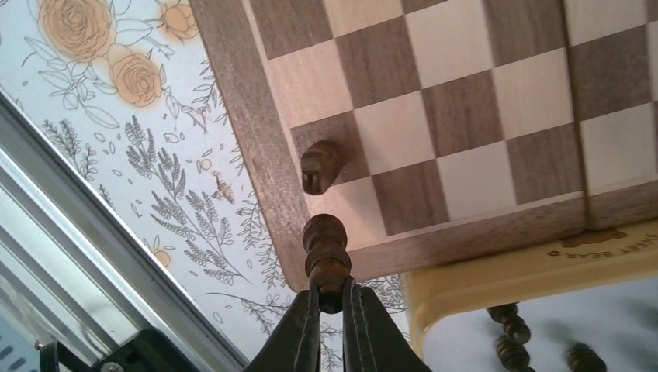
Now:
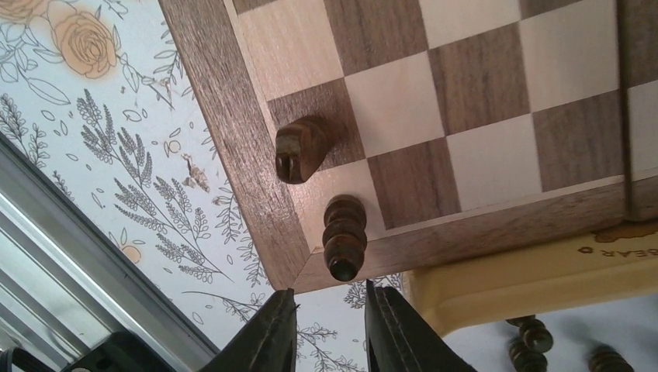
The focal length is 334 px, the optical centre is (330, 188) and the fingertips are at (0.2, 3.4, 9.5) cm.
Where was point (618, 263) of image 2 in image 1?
[579, 263]
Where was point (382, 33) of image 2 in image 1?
[384, 76]
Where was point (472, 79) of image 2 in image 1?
[457, 113]
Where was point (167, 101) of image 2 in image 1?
[201, 126]
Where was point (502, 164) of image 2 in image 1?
[482, 181]
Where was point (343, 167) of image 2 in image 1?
[352, 183]
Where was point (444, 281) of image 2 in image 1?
[436, 280]
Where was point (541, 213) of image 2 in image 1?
[517, 222]
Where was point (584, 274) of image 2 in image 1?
[550, 272]
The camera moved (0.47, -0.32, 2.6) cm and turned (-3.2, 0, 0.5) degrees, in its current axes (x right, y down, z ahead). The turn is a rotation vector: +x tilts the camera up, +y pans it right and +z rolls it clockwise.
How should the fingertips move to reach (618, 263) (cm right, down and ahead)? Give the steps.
Match in image 1: (579, 263)
Lens distortion: small
With the camera's turn undone = (579, 263) rotated by (3.2, 0, -0.5) degrees = (577, 241)
Parallax in x = 577 - 618 = -41 px
Pixels from centre = 577 - 330 = 247 px
Depth = (focal length * move right - pixels from centre * move ahead) / parallax = (334 * 0.47 - 247 * 2.6) / (-41) = (156.98 - 642.2) / (-41) = -485.22 / (-41) = 11.8 cm
Right of the camera = (x - centre x) * depth / focal length = (618 - 330) * 11.8 / 334 = 10.2 cm
Down from the camera = (y - centre y) * depth / focal length = (263 - 188) * 11.8 / 334 = 2.6 cm
Offset = (right, down, depth) - fingertips = (10.2, 2.6, 11.8) - (0.2, 3.4, 9.5) = (10.0, -0.8, 2.3) cm
Between the fingers? no
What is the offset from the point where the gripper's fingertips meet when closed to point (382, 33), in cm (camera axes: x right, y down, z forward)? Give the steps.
Match in image 1: (384, 76)
Lens distortion: small
With the camera's turn undone = (384, 76) rotated by (3.2, 0, -0.5) degrees = (384, 54)
Parallax in y = 54 - 33 = 21 px
Pixels from centre = 54 - 188 = -134 px
Depth = (focal length * move down - pixels from centre * move ahead) / parallax = (334 * (-0.32) - (-134) * 2.6) / 21 = (-106.88 - (-348.4)) / 21 = 241.52 / 21 = 11.5 cm
Right of the camera = (x - centre x) * depth / focal length = (382 - 330) * 11.5 / 334 = 1.8 cm
Down from the camera = (y - centre y) * depth / focal length = (33 - 188) * 11.5 / 334 = -5.3 cm
Offset = (right, down, depth) - fingertips = (1.8, -5.3, 11.5) - (0.2, 3.4, 9.5) = (1.6, -8.7, 2.0) cm
Between the fingers? no
